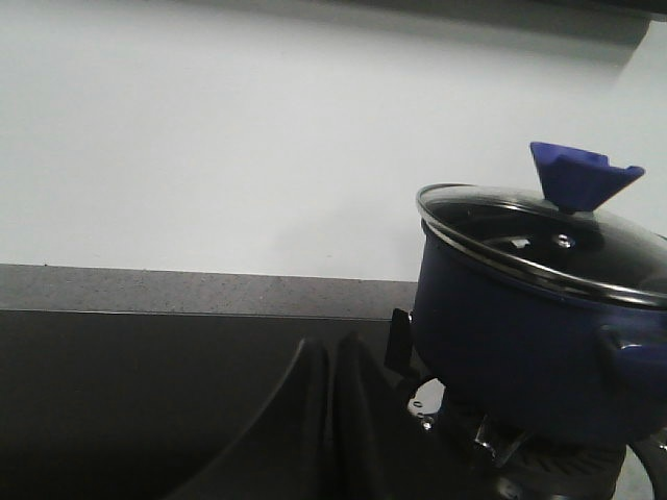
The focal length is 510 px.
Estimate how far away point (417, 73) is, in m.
0.512
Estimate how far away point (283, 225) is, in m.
0.544
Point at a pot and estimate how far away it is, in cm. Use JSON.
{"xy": [540, 309], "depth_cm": 24.1}
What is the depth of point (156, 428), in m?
0.330
